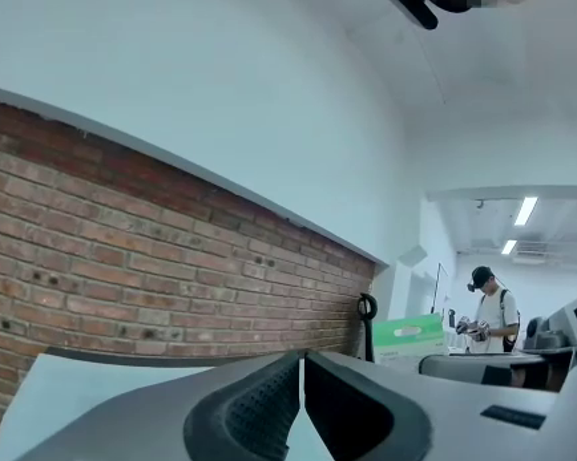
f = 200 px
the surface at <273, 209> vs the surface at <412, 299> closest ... the surface at <273, 209>
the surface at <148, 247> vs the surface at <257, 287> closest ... the surface at <148, 247>
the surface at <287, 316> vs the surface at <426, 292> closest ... the surface at <287, 316>
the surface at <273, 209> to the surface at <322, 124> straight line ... 54.8 cm
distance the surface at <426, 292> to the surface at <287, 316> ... 237.4 cm
